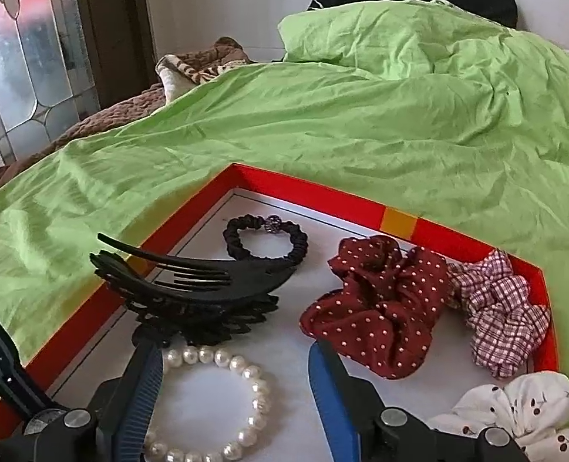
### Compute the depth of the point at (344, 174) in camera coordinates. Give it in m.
It's 0.337m away.

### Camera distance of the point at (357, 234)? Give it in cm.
26.9cm or so.

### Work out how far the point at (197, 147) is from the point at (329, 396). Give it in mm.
Around 356mm.

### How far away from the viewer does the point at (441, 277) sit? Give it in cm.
The point at (441, 277) sits about 19.6cm away.

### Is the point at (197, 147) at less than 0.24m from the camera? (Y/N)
N.

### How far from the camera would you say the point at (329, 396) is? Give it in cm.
It's 9.1cm away.

